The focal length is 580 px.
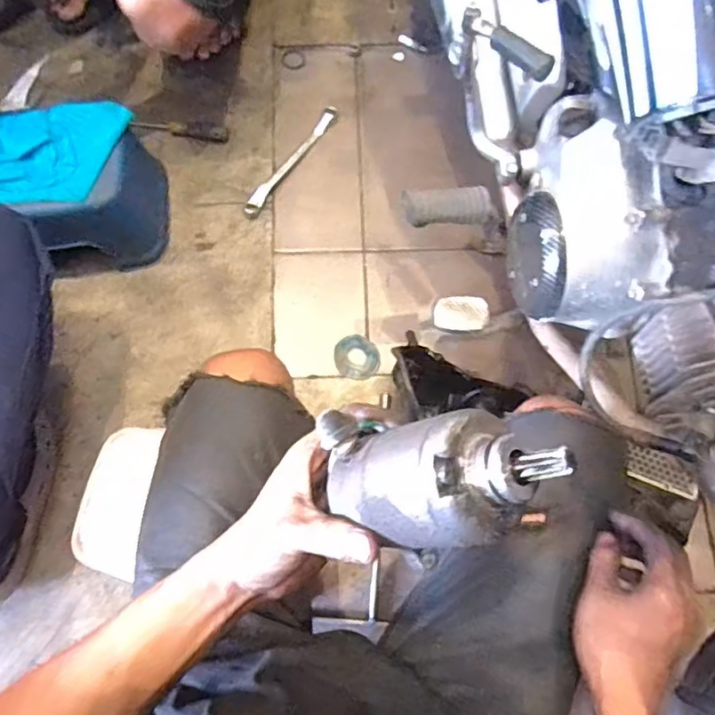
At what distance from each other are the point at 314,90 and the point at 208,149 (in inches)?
8.60

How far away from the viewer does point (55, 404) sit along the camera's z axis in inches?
33.45

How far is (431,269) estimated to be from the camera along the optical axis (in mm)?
943

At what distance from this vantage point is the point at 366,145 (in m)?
1.015

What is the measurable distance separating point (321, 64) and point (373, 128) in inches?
6.19

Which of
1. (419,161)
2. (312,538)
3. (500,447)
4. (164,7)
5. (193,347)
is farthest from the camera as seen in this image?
(419,161)

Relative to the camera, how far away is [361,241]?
96.1 cm

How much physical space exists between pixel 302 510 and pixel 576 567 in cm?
26.8

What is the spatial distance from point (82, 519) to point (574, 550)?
0.551 meters

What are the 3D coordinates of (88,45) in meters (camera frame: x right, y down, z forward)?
(-0.468, -0.542, 1.013)

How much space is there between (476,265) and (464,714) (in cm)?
65.7

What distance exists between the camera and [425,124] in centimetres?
101.5

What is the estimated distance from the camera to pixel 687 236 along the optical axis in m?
0.543

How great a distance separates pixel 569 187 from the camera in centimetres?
56.3

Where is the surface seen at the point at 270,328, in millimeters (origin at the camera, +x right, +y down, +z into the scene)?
(-135, -45, 906)

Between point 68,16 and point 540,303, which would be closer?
point 540,303

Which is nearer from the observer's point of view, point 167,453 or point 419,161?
point 167,453

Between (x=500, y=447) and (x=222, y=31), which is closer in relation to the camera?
(x=500, y=447)

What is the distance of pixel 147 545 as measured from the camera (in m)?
0.547

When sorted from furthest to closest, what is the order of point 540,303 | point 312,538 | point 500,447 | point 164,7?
point 164,7
point 540,303
point 312,538
point 500,447

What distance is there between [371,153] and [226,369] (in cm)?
56.5

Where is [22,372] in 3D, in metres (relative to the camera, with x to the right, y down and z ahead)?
(-0.363, 0.016, 0.630)

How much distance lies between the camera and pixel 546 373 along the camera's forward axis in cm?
90.0
